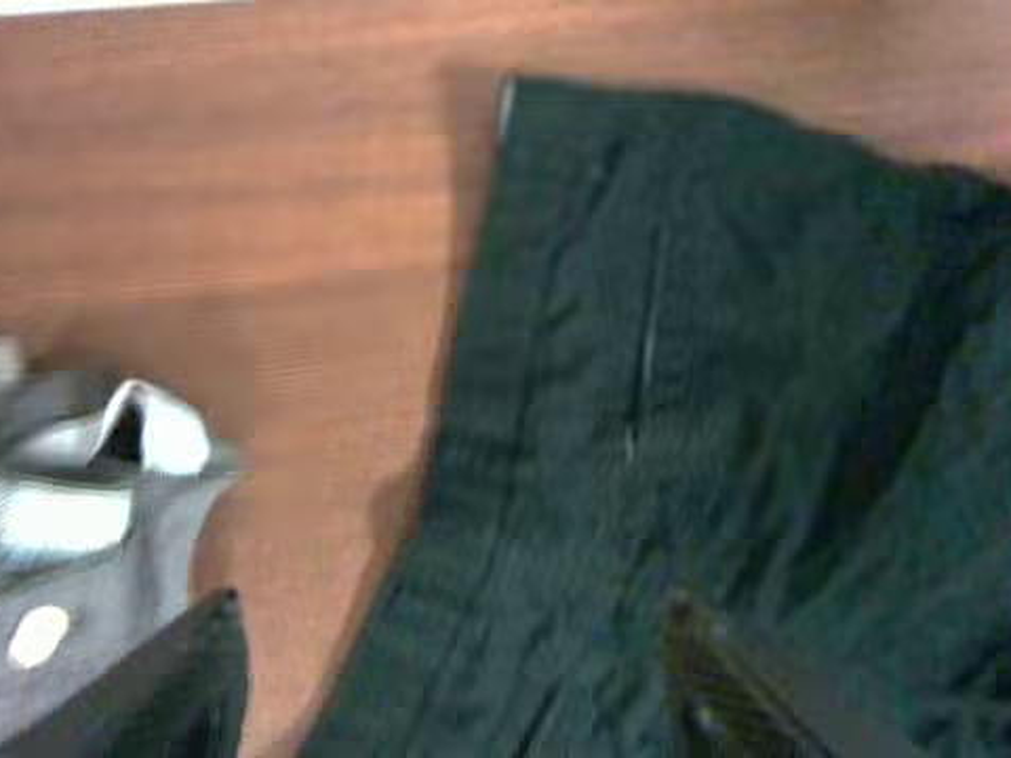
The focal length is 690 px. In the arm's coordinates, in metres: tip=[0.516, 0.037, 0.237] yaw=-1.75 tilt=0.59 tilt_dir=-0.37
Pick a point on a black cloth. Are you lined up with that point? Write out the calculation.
Black cloth: pixel (786, 417)
Spot straight below the gripper: (391, 510)
Offset right in the picture ≈ 0.214 m
Offset up in the picture ≈ 0.050 m
Picture right, in the arm's axes = (cos(yaw), sin(yaw)) = (cos(-1.75), sin(-1.75)) = (-0.178, -0.984)
Picture up, in the arm's axes = (-sin(yaw), cos(yaw)) = (0.984, -0.178)
Move = offset right × picture right + offset up × picture up = 0.214 × (-0.178, -0.984) + 0.050 × (0.984, -0.178) = (0.011, -0.219) m
Goal = tip + move = (0.516, 0.037) + (0.011, -0.219) = (0.527, -0.182) m
Distance to move = √(0.011² + (-0.219)²) = 0.219 m
Lined up (within 0.02 m)? 0.219 ≥ 0.02, so no
